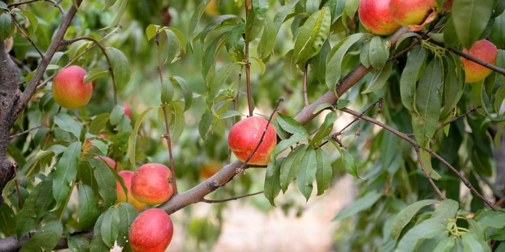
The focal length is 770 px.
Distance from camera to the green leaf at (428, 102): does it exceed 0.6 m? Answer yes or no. yes
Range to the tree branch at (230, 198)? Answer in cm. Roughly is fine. About 118 cm.
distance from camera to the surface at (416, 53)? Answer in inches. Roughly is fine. 42 in, roughly.
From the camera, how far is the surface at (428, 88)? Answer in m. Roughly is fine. Maybe 1.06 m.
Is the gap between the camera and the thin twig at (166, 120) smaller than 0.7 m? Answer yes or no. no
